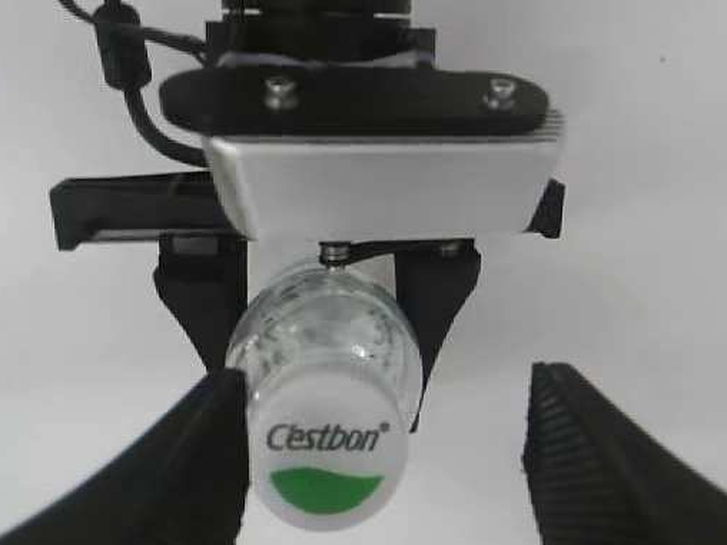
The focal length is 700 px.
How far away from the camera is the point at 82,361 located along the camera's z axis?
0.306 m

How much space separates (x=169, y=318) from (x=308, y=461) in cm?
18.4

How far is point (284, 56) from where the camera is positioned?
17.8 centimetres

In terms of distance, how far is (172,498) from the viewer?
0.084 meters

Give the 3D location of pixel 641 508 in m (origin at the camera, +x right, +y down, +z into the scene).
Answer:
(0.030, 0.026, 0.075)

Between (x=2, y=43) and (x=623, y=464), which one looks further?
(x=2, y=43)

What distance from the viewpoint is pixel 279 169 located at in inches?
5.34

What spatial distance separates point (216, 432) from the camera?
10.0 centimetres

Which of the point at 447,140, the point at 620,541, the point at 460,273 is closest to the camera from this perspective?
the point at 620,541

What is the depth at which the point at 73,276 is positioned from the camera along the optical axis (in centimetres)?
30.4

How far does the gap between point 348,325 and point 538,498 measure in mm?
80

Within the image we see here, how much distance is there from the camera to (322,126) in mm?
134

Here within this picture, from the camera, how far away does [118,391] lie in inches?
12.09

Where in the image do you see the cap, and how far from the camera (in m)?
(327, 462), 0.137 m

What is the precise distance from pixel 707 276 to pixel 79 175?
27.5 centimetres

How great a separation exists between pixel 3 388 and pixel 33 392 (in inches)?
0.48

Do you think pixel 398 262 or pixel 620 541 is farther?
pixel 398 262

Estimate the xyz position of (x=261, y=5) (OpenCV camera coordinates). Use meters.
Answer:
(-0.026, -0.069, 0.185)
